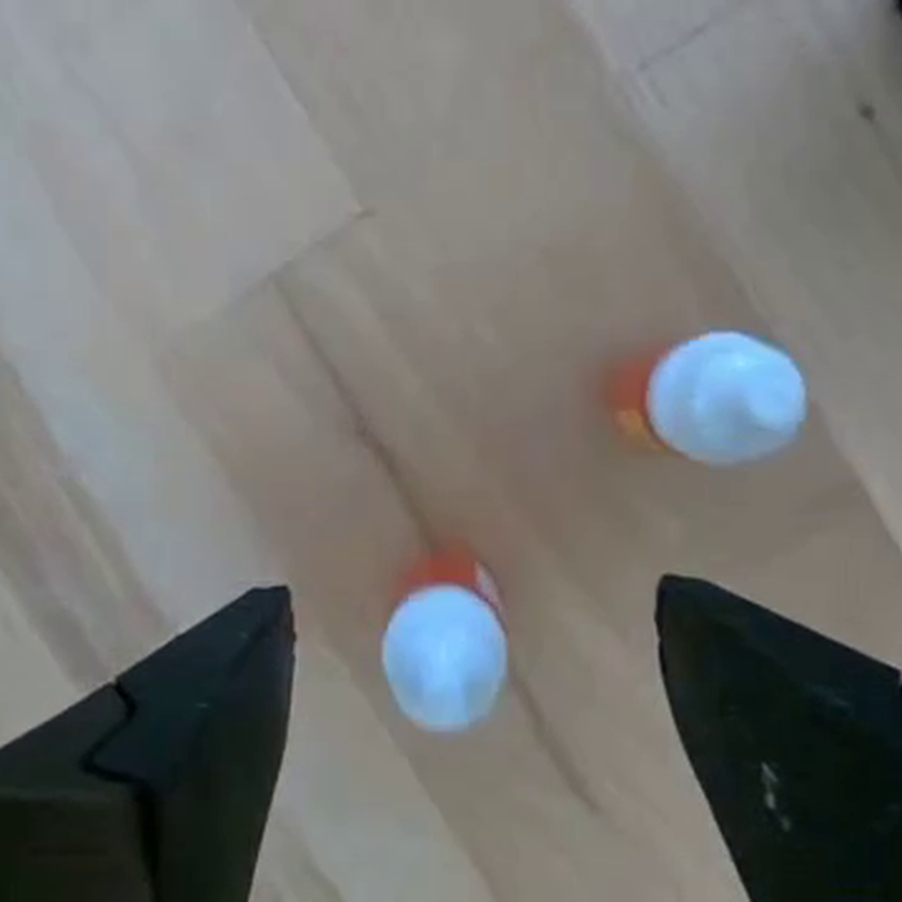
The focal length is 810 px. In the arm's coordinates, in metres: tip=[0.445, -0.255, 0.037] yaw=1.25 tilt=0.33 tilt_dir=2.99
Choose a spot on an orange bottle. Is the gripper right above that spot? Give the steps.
Orange bottle: pixel (444, 650)
Where the gripper would land: (469, 597)
Offset right in the picture ≈ -0.003 m
Offset up in the picture ≈ -0.005 m
Picture right, in the arm's axes = (cos(yaw), sin(yaw)) = (cos(1.25), sin(1.25)) = (0.315, 0.949)
Picture up, in the arm's axes = (-sin(yaw), cos(yaw)) = (-0.949, 0.315)
Move = offset right * picture right + offset up * picture up = -0.003 * (0.315, 0.949) + (-0.005) * (-0.949, 0.315) = (0.004, -0.004) m
New position = tip + move = (0.445, -0.255) + (0.004, -0.004) = (0.449, -0.259) m
Length of the move = sqrt(0.004^2 + (-0.004)^2) = 0.006 m
Lined up (within 0.02 m)? 0.006 < 0.02, so yes
